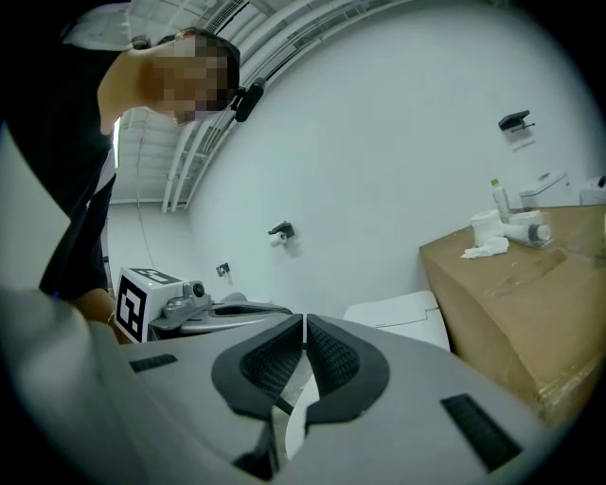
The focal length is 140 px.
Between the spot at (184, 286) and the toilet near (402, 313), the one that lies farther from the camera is the toilet near (402, 313).
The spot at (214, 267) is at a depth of 1903 mm.
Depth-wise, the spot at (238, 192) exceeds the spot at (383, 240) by 630 mm.
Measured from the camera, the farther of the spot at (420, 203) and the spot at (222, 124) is the spot at (222, 124).
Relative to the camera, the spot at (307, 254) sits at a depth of 1019 mm.
